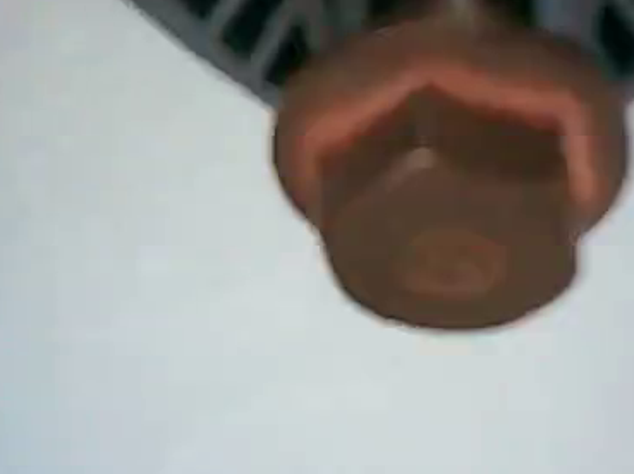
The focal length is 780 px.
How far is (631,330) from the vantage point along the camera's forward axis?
0.291m

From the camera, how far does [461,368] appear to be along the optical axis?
0.953ft

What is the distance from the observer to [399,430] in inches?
11.37

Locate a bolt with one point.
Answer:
(449,191)

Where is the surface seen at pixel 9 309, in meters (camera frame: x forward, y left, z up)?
(0.290, 0.118, -0.028)

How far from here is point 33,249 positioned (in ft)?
0.956

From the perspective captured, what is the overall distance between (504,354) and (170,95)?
6.11 inches

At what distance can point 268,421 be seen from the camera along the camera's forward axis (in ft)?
0.948

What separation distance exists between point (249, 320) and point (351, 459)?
2.51 inches

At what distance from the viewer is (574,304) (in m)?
0.292

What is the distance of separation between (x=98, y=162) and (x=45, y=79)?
0.123 feet

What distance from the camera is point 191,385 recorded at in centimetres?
29.0

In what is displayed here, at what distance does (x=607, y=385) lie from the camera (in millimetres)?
291

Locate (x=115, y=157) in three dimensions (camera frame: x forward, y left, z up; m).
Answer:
(0.292, 0.076, 0.030)

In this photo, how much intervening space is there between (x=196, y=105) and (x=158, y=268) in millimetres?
63

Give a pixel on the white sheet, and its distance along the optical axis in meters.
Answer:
[45,402], 0.289 meters
